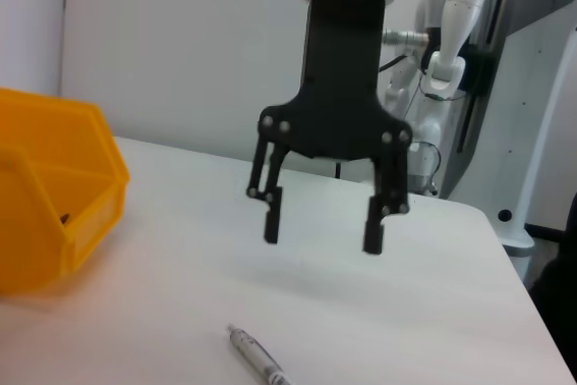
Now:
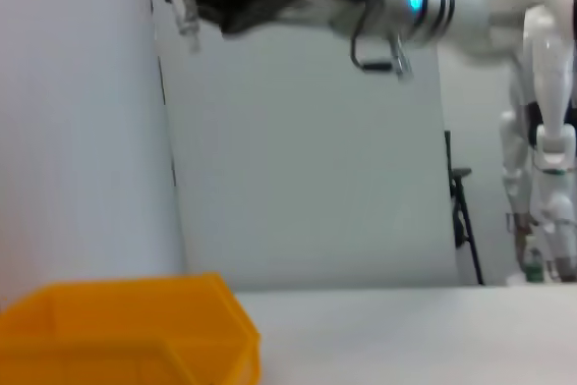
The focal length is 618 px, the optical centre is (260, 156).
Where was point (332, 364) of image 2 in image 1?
[194, 220]
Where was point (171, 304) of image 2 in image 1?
[38, 123]
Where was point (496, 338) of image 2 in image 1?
[353, 229]
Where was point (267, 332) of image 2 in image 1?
[134, 179]
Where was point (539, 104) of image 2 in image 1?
[442, 31]
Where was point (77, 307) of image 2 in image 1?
out of view
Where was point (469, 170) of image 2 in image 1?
hidden
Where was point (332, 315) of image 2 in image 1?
[203, 176]
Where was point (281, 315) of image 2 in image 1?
[152, 166]
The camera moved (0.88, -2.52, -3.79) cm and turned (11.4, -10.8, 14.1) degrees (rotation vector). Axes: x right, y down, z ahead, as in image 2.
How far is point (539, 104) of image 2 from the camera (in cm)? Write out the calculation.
In image 1: (442, 31)
Lens distortion: small
Without the rotation = (442, 31) rotated by (-11.4, 10.8, -14.1) degrees = (546, 94)
Disparity in y = 94 − 104 = -10 px
Pixels from centre = 94 − 156 = -62 px
Depth = (focal length × move down − pixels from centre × move ahead) / disparity = (618 × (-2.52) − (-62) × (-3.79)) / (-10) = (-1557.36 − 234.98) / (-10) = -1792.34 / (-10) = 179.2 cm
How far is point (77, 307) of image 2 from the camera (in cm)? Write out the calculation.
In image 1: out of view, so can't triangulate
Depth ≈ 61.2 cm
